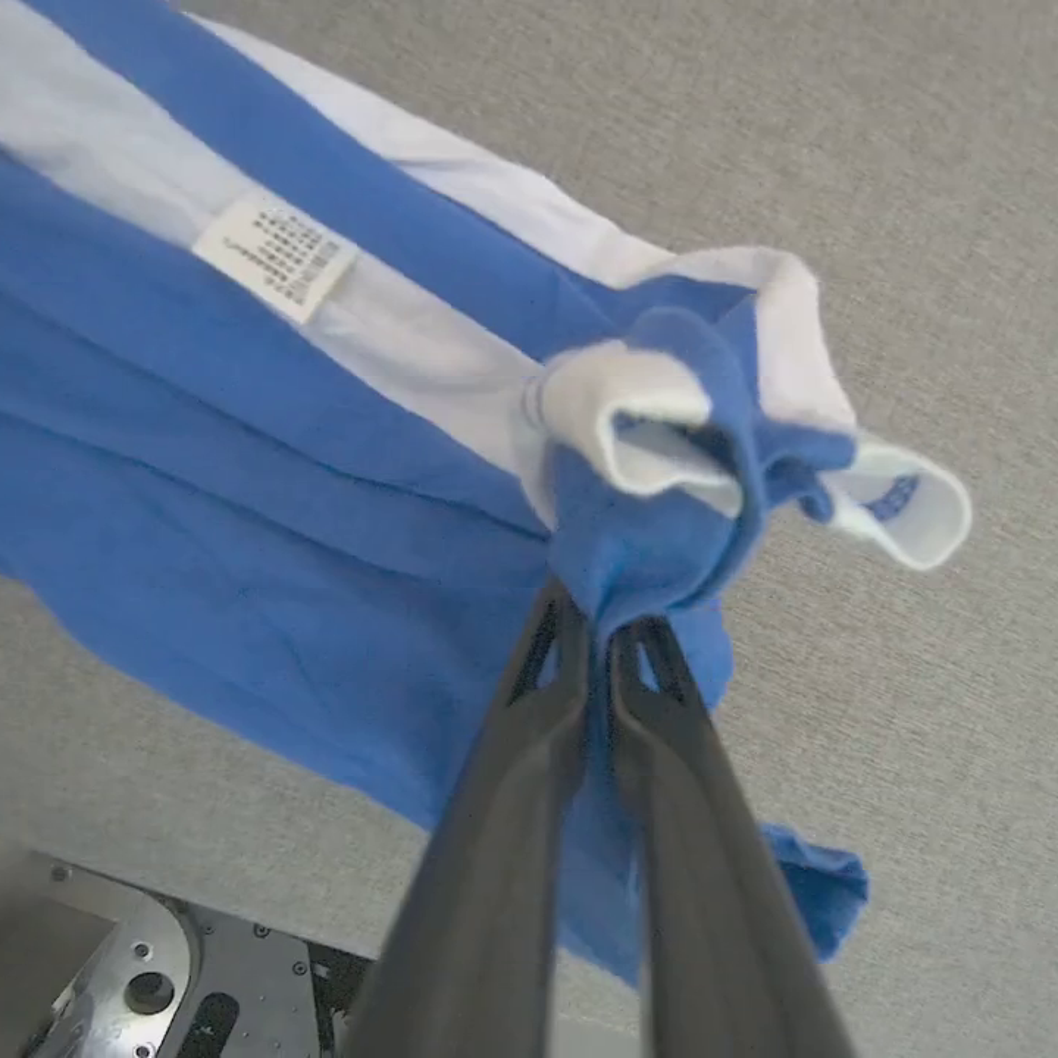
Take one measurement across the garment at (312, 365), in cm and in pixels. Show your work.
Actual size ≈ 15.5 cm
Opposite edges: (177, 700), (412, 120)
Size in the image = √((412 − 177)² + (700 − 120)²) = 626 px
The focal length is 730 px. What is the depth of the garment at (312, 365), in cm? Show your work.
Distance from the camera = focal length × actual size / size in the image = 730 × 15.5 / 626 = 18.1 cm
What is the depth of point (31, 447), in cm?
16.6
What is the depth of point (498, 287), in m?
0.174
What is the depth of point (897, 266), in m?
0.209
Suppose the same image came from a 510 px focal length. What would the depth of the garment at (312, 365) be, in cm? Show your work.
Distance from the camera = focal length × actual size / size in the image = 510 × 15.5 / 626 = 12.6 cm
